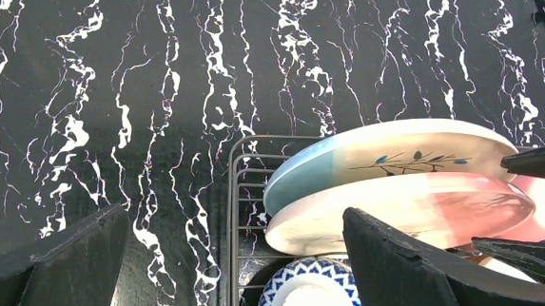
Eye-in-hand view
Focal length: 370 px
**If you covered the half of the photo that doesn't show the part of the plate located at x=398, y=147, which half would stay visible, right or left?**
right

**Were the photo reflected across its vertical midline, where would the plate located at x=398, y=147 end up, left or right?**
left

